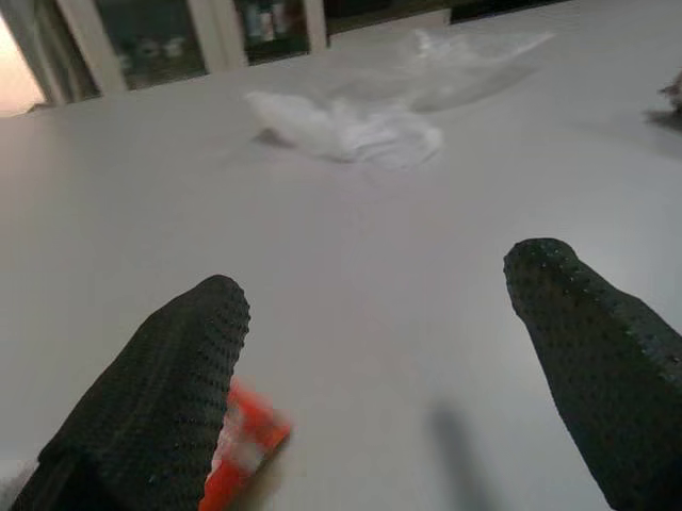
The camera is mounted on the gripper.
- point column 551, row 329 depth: 8cm
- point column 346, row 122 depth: 37cm
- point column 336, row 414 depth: 17cm
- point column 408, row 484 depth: 15cm
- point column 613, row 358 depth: 7cm
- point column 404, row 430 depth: 16cm
